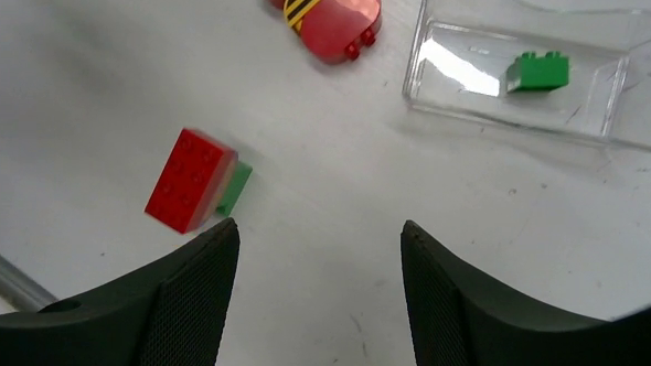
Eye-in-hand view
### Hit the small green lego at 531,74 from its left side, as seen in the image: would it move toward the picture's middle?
no

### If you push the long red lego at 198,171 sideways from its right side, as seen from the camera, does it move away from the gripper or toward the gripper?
away from the gripper

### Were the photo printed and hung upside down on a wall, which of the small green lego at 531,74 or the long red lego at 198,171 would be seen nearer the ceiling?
the long red lego

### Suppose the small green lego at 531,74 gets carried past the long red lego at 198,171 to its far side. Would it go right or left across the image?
left

